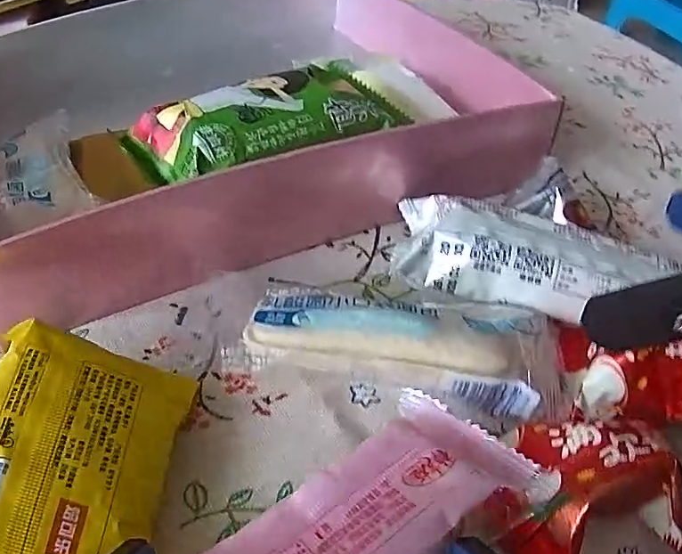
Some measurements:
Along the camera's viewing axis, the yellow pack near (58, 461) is 15 centimetres out.
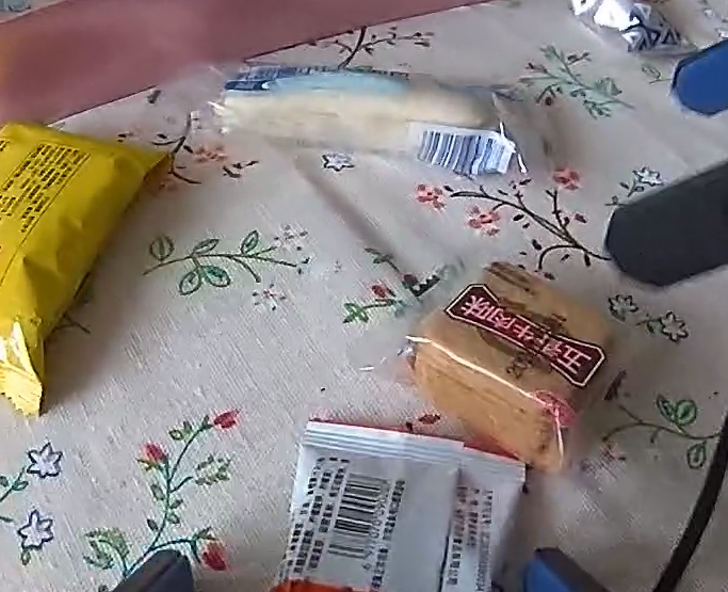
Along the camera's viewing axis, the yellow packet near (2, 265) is 19 centimetres out.
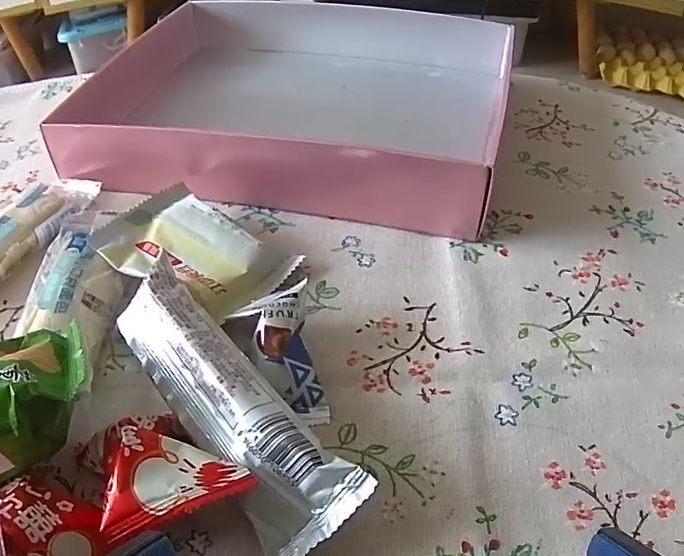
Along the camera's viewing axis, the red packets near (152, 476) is 19 centimetres out.
